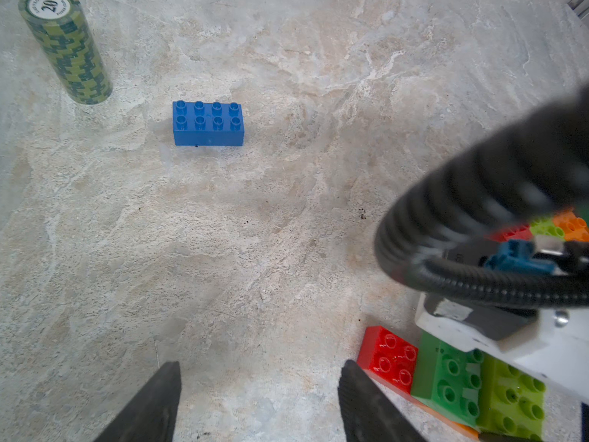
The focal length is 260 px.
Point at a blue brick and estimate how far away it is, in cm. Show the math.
Pixel: (210, 123)
Endpoints: (173, 123), (243, 123)
Span in the image = 243 - 173 = 70 px
True span ≈ 6.0 cm
Depth = focal length × true span / span in the image = 260 × 6.0 / 70 = 22.3 cm
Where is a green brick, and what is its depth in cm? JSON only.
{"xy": [446, 380], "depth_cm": 15.5}
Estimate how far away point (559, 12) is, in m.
0.465
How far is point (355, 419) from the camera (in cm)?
7.9
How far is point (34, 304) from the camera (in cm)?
17.1
